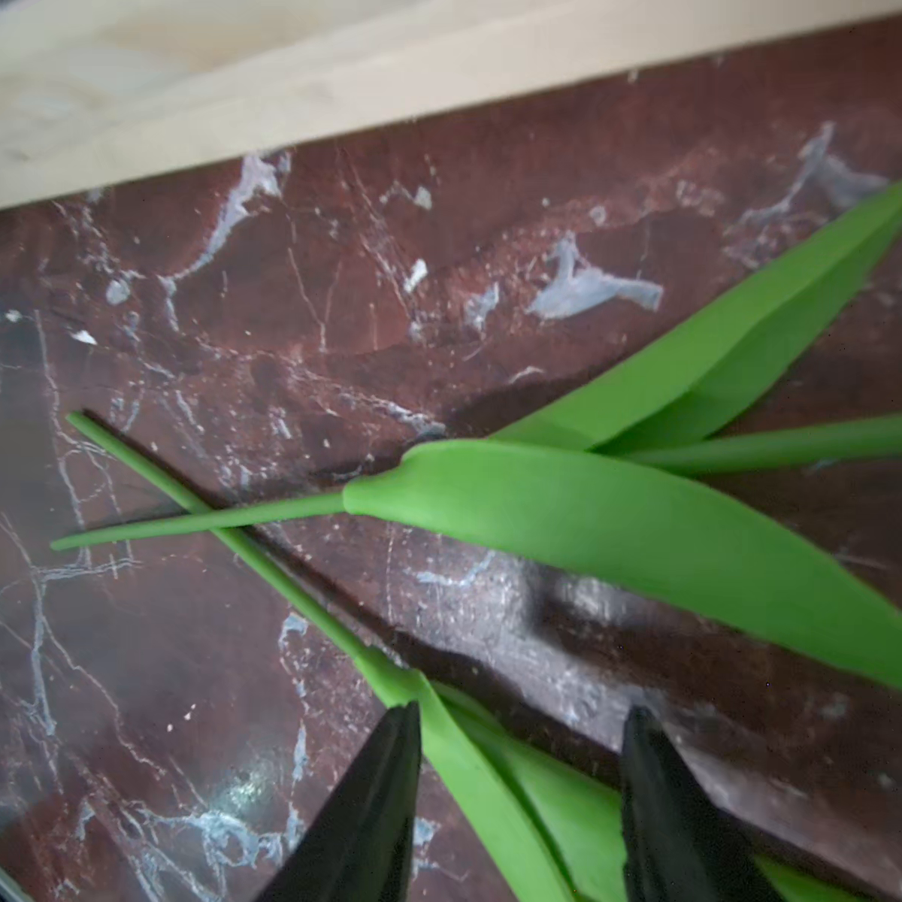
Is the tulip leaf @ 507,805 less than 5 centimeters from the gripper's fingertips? Yes.
